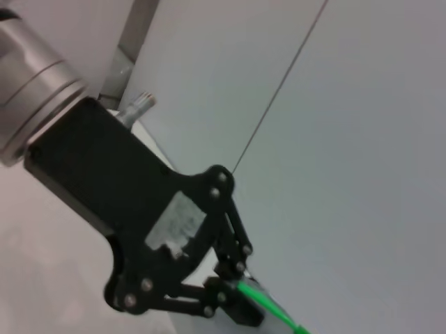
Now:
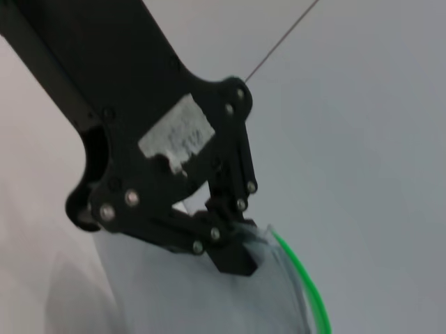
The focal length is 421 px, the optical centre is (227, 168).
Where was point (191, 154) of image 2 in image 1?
[189, 238]
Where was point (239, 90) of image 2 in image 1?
[221, 174]
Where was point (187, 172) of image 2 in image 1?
[187, 253]
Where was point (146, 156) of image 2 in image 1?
[153, 249]
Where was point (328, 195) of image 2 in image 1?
[358, 220]
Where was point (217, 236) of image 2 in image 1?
[223, 299]
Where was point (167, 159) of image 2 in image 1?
[169, 249]
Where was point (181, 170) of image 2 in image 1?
[182, 253]
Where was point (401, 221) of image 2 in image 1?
[430, 234]
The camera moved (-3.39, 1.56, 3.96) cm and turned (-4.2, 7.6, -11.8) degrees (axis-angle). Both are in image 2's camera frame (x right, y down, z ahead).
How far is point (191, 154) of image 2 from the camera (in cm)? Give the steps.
In image 1: (189, 238)
Lens distortion: small
Corrected for the turn = (189, 238) rotated by (4.2, -7.6, 11.8) degrees = (122, 193)
Parallax in x = 122 - 191 = -69 px
Pixels from centre = 122 - 227 = -105 px
Depth = (focal length * move right - pixels from centre * move ahead) / parallax = (421 * (-3.39) - (-105) * 3.96) / (-69) = (-1427.19 - (-415.8)) / (-69) = -1011.39 / (-69) = 14.7 cm
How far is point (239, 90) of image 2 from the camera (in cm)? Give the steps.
In image 1: (221, 174)
Lens distortion: small
Corrected for the turn = (221, 174) rotated by (4.2, -7.6, 11.8) degrees = (167, 136)
Parallax in x = 167 - 239 = -72 px
Pixels from centre = 167 - 227 = -60 px
Depth = (focal length * move right - pixels from centre * move ahead) / parallax = (421 * (-3.39) - (-60) * 3.96) / (-72) = (-1427.19 - (-237.6)) / (-72) = -1189.59 / (-72) = 16.5 cm
